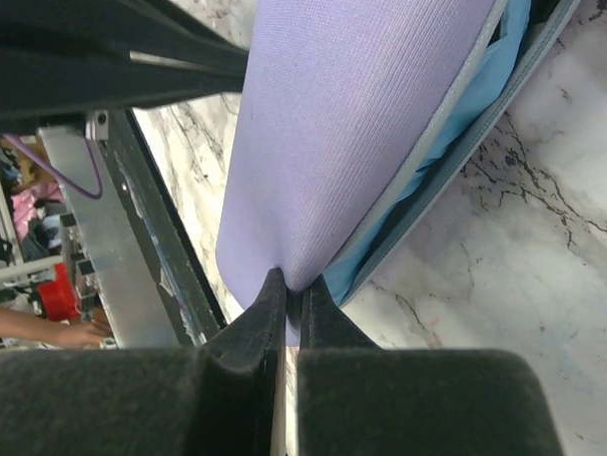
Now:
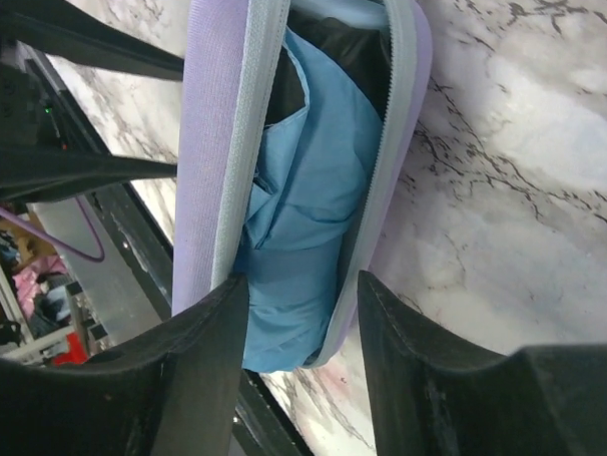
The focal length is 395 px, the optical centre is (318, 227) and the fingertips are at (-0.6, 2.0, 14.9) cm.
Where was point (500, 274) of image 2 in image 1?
[512, 297]
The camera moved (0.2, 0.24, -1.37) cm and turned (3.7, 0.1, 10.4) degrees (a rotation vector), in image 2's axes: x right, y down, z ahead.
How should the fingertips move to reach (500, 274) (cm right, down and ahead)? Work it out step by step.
Same point in image 1: (512, 297)
Lens distortion: small
Corrected for the turn = (512, 297) rotated by (-3.7, -0.1, -10.4) degrees = (525, 287)
Disparity in x = 525 − 500 = 25 px
Pixels from centre = 525 − 318 = 207 px
Depth = (focal length × move right − pixels from centre × move ahead) / disparity = (395 × 0.2 − 207 × (-1.37)) / 25 = (79 − (-283.59)) / 25 = 362.59 / 25 = 14.5 cm
Right of the camera = (x − centre x) × depth / focal length = (500 − 318) × 14.5 / 395 = 6.7 cm
Down from the camera = (y − centre y) × depth / focal length = (274 − 227) × 14.5 / 395 = 1.7 cm
From the fingertips = (right, down, depth) − fingertips = (6.7, 1.7, 14.5) − (-0.6, 2.0, 14.9) = (7.3, -0.3, -0.4) cm
Would the fingertips close on that exact spot? no
